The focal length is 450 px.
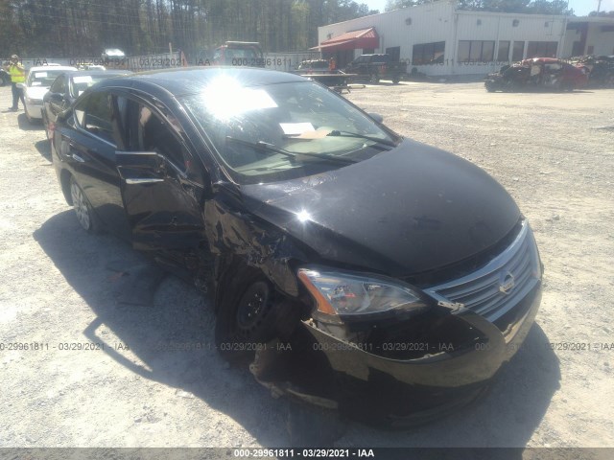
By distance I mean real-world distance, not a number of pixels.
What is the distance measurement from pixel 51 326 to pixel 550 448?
10.9ft

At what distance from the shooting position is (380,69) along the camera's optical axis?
2891 cm

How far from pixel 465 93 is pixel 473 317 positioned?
21.5 m

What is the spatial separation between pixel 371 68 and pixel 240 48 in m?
8.63

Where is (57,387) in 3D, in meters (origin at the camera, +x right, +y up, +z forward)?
(-1.53, -0.97, 2.75)

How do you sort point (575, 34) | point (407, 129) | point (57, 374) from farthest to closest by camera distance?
point (575, 34) → point (407, 129) → point (57, 374)

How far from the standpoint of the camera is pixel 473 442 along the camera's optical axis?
2.27 meters

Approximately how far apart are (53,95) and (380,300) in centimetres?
641

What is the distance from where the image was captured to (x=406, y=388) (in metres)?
2.01

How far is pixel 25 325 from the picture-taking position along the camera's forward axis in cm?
336

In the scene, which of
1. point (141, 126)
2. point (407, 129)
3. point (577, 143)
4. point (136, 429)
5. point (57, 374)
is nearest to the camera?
point (136, 429)

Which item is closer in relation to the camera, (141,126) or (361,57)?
(141,126)

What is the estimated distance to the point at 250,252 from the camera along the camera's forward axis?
7.91ft

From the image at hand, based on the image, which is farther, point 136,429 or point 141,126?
point 141,126

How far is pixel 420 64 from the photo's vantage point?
34.2 m

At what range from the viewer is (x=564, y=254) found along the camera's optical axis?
162 inches

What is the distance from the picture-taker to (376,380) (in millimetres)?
2000

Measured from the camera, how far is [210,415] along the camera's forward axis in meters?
2.50

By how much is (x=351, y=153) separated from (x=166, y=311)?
6.11ft

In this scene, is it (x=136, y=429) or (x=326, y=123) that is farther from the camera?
(x=326, y=123)

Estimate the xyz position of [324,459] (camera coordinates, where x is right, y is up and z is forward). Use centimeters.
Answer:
(9, -112, 220)

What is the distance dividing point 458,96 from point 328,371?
1975 centimetres

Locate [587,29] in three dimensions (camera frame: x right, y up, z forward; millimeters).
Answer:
(25431, 18214, 40750)
